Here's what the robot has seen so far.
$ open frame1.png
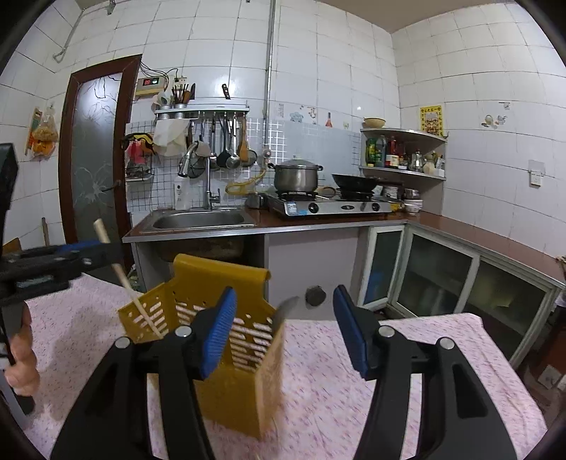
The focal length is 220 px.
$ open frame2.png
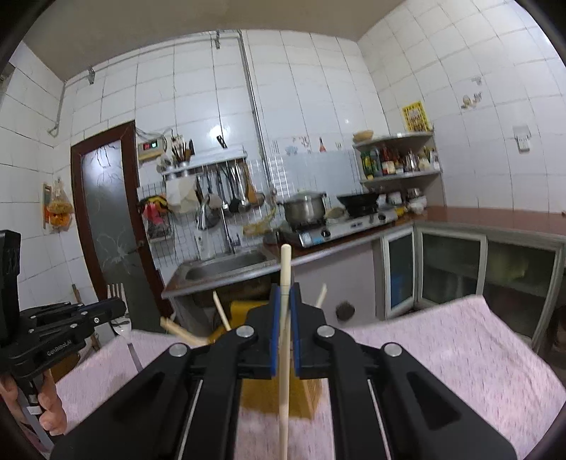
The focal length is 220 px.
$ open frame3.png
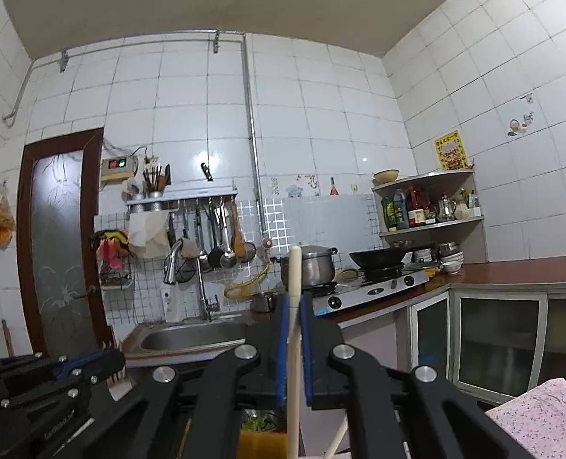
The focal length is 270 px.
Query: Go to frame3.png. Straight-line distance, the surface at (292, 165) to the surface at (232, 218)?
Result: Best guess: 51.8 cm.
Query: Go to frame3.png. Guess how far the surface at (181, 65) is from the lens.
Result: I'd say 143.2 cm.
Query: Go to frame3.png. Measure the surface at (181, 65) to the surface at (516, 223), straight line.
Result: Around 237.4 cm, point to point.
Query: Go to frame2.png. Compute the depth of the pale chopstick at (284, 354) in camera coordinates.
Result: 11.2 cm, roughly.
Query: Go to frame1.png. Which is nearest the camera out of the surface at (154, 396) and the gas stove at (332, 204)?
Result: The surface at (154, 396).
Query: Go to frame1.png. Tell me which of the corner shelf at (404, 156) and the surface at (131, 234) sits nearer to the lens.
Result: The nearer one is the surface at (131, 234).
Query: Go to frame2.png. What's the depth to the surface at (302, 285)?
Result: 110.6 cm, roughly.
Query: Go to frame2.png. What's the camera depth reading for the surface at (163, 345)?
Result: About 46.5 cm.
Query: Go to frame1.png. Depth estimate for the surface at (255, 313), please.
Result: Around 19.3 cm.
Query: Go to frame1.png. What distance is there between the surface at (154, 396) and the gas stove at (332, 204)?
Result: Approximately 104.9 cm.
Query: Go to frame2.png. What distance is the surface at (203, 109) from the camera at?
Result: About 134.0 cm from the camera.
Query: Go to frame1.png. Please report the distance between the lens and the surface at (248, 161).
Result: Roughly 130.6 cm from the viewpoint.
